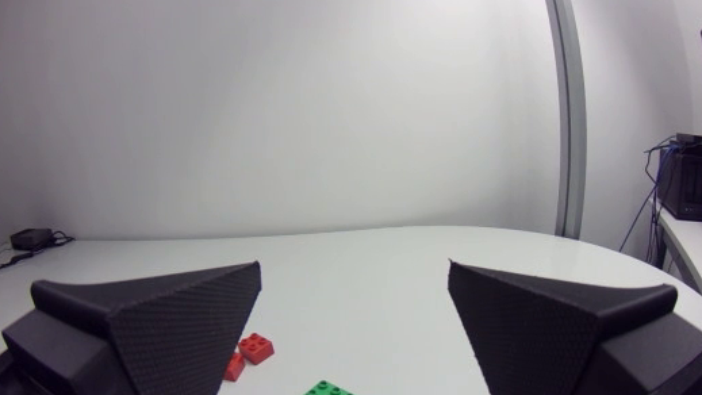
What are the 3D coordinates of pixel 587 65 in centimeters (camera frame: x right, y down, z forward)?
(76.1, -42.3, 70.6)

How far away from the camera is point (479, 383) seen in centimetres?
25.3

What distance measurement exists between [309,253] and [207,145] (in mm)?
400

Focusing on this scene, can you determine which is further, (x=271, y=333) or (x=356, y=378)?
(x=271, y=333)

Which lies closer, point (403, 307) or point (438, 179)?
point (403, 307)

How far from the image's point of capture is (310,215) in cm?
80.6

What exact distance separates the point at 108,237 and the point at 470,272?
110.6 centimetres

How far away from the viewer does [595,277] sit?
0.388 metres

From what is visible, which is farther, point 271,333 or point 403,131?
point 403,131

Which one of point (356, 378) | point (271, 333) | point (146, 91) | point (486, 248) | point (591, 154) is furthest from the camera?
point (591, 154)

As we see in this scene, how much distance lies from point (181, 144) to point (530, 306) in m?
0.865

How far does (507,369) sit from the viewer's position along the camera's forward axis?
7.1cm

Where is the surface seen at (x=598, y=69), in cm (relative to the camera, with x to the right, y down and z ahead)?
(82.0, -42.2, 70.9)

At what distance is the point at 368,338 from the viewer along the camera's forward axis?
357mm

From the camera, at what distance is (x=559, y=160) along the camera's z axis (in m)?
0.803

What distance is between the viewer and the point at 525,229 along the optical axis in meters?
0.849

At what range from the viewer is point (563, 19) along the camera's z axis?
0.480 meters

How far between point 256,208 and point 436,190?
1.587 ft

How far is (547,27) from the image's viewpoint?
70.4 cm

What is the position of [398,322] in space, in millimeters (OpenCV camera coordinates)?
(63, 168, 386)

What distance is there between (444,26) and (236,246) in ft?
2.574

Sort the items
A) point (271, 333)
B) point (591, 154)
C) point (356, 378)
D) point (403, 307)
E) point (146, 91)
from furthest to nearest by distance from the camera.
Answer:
point (591, 154), point (146, 91), point (403, 307), point (271, 333), point (356, 378)

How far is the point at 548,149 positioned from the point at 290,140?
2.482 feet
